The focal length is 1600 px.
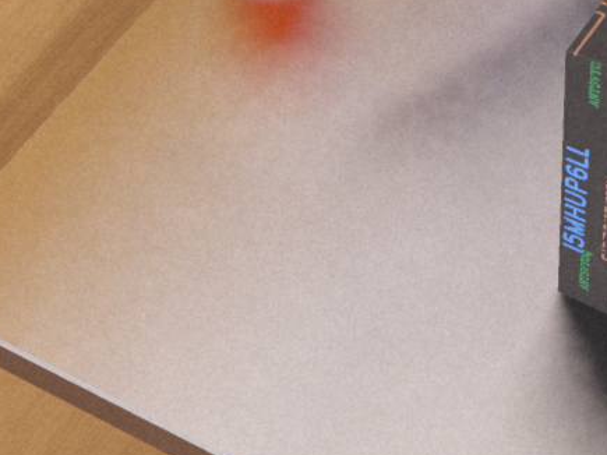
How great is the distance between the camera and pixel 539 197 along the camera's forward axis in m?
0.803

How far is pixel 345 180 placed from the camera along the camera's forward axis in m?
0.823

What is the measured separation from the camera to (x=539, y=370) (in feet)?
2.431

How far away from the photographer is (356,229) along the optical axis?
31.59 inches

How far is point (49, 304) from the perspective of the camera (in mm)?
793

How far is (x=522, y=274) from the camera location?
0.775 m

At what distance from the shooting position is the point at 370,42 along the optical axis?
0.882 metres
